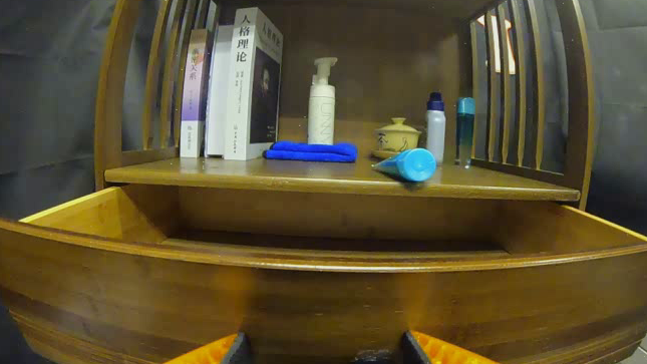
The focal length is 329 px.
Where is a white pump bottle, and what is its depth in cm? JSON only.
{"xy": [322, 104], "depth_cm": 53.6}
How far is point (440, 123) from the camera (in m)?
0.510
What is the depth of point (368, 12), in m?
0.585
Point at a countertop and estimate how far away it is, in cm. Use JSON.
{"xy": [234, 173], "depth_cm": 31.1}
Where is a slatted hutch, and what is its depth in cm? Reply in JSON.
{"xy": [525, 74], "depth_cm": 41.2}
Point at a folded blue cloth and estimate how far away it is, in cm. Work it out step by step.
Location: (312, 152)
Edges: (267, 150), (357, 153)
Size in pixels = sqrt((357 - 267)^2 + (153 - 150)^2) = 90 px
Real size: about 13.6 cm
Distance from the camera = focal length * real size / size in pixels = 329 * 13.6 / 90 = 49.7 cm
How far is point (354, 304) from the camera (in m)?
0.132
